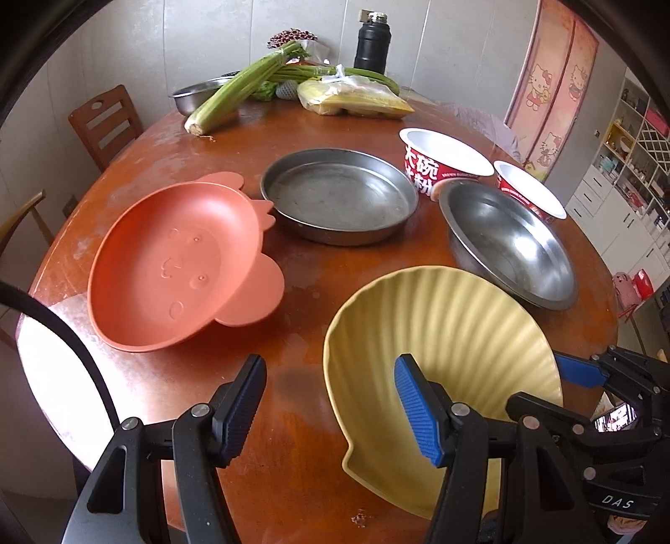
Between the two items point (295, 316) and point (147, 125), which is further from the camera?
point (147, 125)

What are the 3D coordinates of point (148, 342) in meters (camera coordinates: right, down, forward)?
(-0.111, 0.031, 0.125)

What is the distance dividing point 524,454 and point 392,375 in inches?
3.38

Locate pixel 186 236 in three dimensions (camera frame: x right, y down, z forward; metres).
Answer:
(-0.116, -0.044, 0.178)

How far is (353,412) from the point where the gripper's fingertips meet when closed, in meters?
0.03

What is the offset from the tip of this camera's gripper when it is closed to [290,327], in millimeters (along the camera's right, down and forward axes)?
(-24, -14, 18)

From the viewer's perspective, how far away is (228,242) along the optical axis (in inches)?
6.80

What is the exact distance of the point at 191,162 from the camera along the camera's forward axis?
0.26 meters

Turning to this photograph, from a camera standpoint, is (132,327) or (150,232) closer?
(132,327)

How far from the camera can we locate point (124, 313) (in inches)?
5.01

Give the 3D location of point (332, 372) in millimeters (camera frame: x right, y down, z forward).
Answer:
(0, 35, 109)

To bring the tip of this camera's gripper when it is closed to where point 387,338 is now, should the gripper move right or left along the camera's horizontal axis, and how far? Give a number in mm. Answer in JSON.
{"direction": "right", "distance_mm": 31}

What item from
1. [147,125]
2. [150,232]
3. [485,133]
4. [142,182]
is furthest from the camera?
[485,133]

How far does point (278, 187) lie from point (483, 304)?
7.79 inches

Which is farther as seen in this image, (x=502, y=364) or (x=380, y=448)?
(x=502, y=364)

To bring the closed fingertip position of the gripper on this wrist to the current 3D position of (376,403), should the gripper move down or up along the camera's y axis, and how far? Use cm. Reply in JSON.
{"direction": "down", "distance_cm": 2.2}

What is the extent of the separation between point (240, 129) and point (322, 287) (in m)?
0.33

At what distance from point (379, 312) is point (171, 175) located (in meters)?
0.29

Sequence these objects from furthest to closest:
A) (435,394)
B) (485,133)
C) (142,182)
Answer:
(485,133) > (142,182) > (435,394)

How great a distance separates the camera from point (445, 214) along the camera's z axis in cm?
15.8

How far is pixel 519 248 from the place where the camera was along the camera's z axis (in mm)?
207

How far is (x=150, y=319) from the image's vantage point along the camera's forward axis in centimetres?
13.5

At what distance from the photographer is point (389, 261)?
186 mm

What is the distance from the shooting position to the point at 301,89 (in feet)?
1.31

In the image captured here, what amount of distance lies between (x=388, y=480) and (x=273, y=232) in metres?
0.18

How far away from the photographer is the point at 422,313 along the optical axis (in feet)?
0.49

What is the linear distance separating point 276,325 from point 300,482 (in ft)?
0.29
